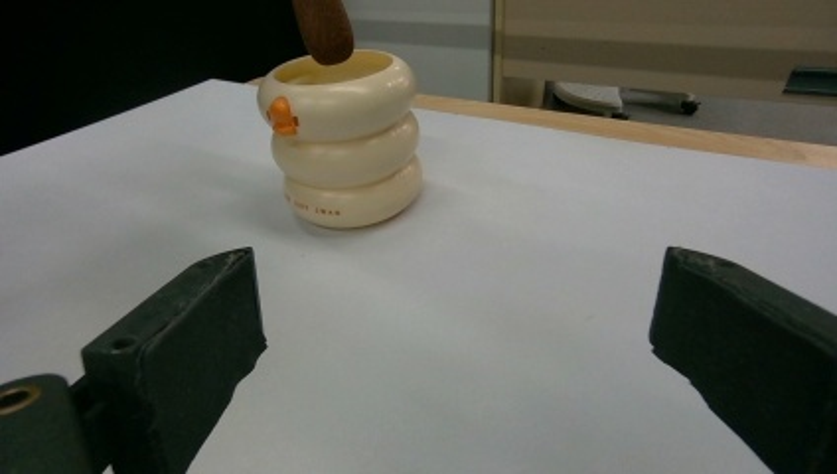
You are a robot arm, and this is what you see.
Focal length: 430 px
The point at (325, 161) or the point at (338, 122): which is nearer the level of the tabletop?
the point at (325, 161)
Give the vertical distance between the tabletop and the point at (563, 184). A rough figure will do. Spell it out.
zero inches
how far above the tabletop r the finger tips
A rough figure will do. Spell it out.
four inches
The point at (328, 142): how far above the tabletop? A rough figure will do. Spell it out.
three inches
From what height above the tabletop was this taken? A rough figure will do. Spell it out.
seven inches
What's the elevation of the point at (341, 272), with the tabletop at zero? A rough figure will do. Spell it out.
zero inches
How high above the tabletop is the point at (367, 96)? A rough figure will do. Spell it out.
four inches
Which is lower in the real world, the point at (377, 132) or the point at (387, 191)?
the point at (387, 191)
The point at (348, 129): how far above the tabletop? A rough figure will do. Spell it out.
three inches
